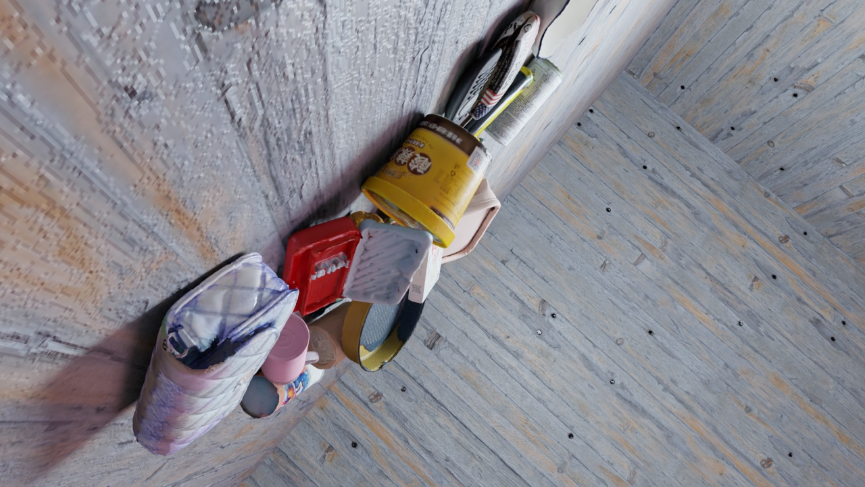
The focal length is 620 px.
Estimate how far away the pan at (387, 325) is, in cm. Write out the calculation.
Edges: (345, 315), (421, 315)
Physical size parallel to the image plane ≈ 11.7 cm
Size in pixels = 421 − 345 = 76 px
Depth = focal length × physical size ÷ size in pixels = 620 × 11.7 ÷ 76 = 95.4 cm
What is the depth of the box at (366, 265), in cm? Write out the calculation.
Edges: (282, 270), (427, 252)
Physical size parallel to the image plane ≈ 16.8 cm
Size in pixels = √((427 − 282)² + (270 − 252)²) = 146 px
Depth = focal length × physical size ÷ size in pixels = 620 × 16.8 ÷ 146 = 71.3 cm
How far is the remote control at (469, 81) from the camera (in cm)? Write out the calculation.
Edges: (495, 48), (454, 122)
Physical size parallel to the image plane ≈ 9.9 cm
Size in pixels = √((495 − 454)² + (122 − 48)²) = 85 px
Depth = focal length × physical size ÷ size in pixels = 620 × 9.9 ÷ 85 = 72.2 cm
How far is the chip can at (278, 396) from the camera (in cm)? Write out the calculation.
Edges: (244, 412), (313, 365)
Physical size parallel to the image plane ≈ 14.4 cm
Size in pixels = √((313 − 244)² + (412 − 365)²) = 83 px
Depth = focal length × physical size ÷ size in pixels = 620 × 14.4 ÷ 83 = 107.6 cm
